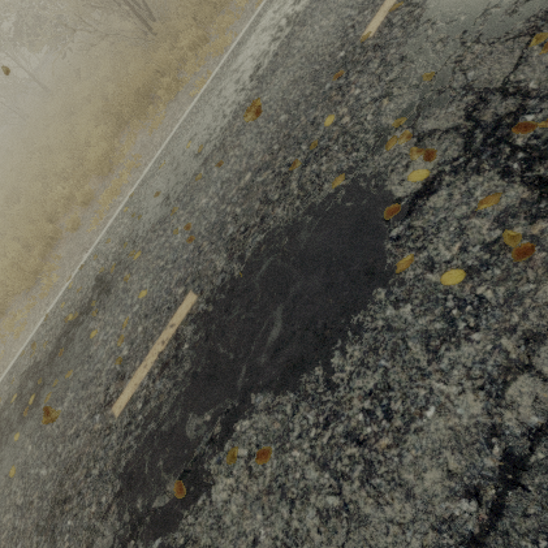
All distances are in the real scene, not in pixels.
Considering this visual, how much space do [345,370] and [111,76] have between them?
42.7 ft

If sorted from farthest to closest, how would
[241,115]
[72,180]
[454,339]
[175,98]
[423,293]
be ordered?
[72,180], [175,98], [241,115], [423,293], [454,339]

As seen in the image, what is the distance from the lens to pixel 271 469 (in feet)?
9.77

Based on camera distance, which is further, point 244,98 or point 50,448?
point 244,98

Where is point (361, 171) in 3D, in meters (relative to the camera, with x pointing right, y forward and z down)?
(0.76, 3.85, -0.93)

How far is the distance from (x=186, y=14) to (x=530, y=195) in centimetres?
1043

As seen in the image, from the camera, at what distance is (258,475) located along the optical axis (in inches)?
118

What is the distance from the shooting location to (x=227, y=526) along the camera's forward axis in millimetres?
2956

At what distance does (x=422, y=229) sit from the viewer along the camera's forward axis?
3.22m

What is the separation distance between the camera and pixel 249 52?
6.84 m

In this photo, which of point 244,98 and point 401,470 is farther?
point 244,98

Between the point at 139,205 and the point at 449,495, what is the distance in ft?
18.7

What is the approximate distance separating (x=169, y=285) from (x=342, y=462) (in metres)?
2.82

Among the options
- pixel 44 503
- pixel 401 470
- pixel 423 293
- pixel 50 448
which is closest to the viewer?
pixel 401 470

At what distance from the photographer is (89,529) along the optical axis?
3.66 meters

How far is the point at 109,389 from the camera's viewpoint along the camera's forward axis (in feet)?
14.7

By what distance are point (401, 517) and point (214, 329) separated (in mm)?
2131

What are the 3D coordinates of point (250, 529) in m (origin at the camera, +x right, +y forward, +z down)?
(-0.17, 2.86, 1.71)

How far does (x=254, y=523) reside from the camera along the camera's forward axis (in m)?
2.86

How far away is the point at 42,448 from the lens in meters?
4.73

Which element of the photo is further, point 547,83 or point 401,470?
point 547,83

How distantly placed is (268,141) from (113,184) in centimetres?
444

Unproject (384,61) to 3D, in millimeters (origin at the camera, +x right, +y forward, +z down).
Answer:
(1111, 4405, -2193)
